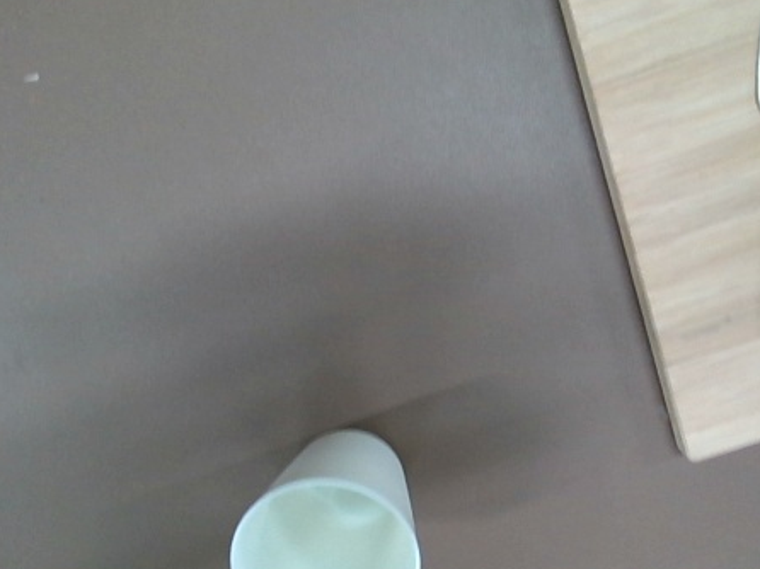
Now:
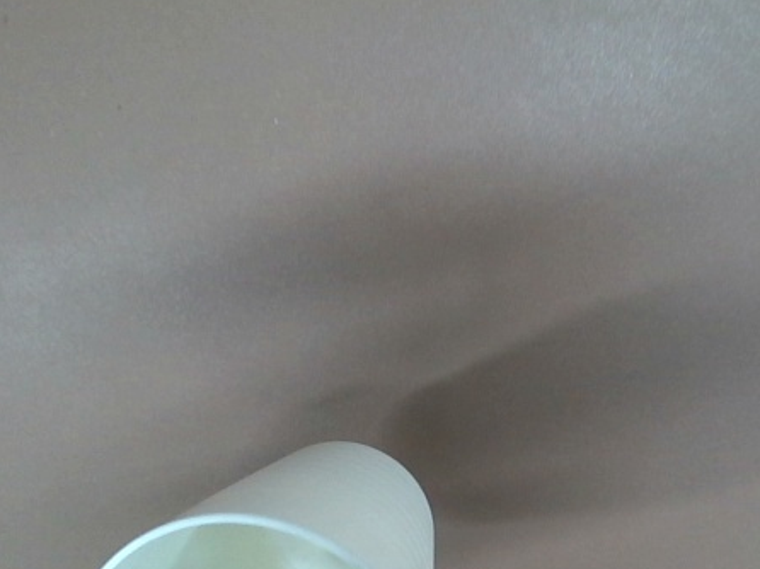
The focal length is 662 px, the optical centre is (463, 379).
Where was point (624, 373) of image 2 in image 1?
[474, 430]
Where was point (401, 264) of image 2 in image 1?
[324, 363]
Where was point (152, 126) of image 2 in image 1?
[149, 272]
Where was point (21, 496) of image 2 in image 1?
[26, 537]
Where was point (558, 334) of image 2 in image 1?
[430, 406]
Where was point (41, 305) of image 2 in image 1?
[55, 393]
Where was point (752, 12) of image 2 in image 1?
[537, 216]
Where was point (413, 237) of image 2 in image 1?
[332, 346]
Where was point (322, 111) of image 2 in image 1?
[271, 266]
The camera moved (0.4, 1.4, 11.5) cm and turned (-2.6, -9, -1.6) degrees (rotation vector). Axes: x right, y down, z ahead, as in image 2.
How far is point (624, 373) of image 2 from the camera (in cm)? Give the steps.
In image 1: (474, 430)
Lens distortion: small
With the camera's turn undone = (474, 430) rotated by (2.6, 9, 1.6) degrees = (578, 402)
Shift in x = 578 − 624 = -46 px
Pixels from centre = 578 − 463 = 115 px
Depth = (focal length × move right − pixels from centre × move ahead) ÷ shift = (662 × 0.4 − 115 × 11.5) ÷ (-46) = (264.8 − 1322.5) ÷ (-46) = -1057.7 ÷ (-46) = 23.0 cm
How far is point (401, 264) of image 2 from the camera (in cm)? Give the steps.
In image 1: (324, 363)
Lens distortion: small
With the camera's turn undone = (324, 363) rotated by (2.6, 9, 1.6) degrees = (431, 331)
Shift in y = 331 − 264 = 67 px
Pixels from centre = 331 − 379 = -48 px
Depth = (focal length × move down − pixels from centre × move ahead) ÷ shift = (662 × 1.4 − (-48) × 11.5) ÷ 67 = (926.8 − (-552)) ÷ 67 = 1478.8 ÷ 67 = 22.1 cm
